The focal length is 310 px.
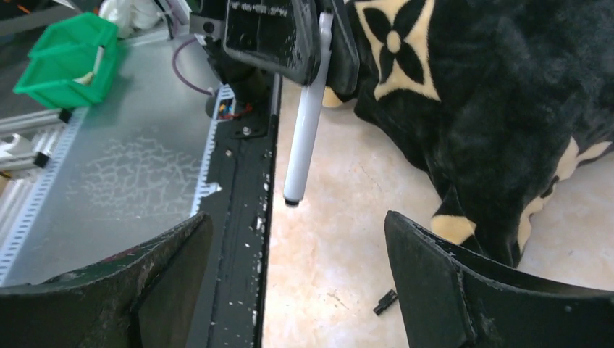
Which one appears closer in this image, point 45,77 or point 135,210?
point 135,210

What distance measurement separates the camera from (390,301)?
362mm

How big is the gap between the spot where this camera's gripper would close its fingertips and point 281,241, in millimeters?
303

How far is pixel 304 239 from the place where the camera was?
43.4 cm

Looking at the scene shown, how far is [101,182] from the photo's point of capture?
0.587 meters

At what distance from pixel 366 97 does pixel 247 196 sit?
23.2cm

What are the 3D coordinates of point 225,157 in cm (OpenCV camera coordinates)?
(-14.0, -3.2, 53.6)

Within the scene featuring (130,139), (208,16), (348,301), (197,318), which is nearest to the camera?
(208,16)

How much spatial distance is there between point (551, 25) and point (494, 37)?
4.6 centimetres

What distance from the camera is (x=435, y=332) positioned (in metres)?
0.094

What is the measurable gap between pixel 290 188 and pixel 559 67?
275mm

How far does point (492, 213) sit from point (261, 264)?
290mm

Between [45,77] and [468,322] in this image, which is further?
[45,77]

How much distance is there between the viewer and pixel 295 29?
12.1 centimetres

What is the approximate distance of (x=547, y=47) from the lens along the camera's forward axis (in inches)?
10.65

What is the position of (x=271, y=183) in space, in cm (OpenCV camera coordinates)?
(-5.7, 1.2, 49.8)

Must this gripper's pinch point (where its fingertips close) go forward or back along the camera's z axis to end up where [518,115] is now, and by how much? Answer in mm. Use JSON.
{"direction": "forward", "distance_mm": 124}

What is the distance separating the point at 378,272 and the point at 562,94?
26.1 centimetres

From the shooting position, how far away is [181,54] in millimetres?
730

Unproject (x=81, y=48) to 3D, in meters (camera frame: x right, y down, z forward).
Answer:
(-0.520, -0.293, 0.712)

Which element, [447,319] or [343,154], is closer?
[447,319]

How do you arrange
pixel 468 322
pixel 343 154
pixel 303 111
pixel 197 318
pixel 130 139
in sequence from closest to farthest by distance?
pixel 468 322, pixel 303 111, pixel 197 318, pixel 343 154, pixel 130 139

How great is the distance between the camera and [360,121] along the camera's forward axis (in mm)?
506

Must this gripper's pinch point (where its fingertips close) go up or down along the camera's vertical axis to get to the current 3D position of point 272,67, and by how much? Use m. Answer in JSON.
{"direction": "up", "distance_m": 0.068}

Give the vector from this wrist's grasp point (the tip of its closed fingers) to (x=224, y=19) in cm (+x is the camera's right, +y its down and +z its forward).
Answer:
(-4.2, -10.7, 2.4)

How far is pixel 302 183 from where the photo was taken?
0.145 m

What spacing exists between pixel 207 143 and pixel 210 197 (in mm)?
114
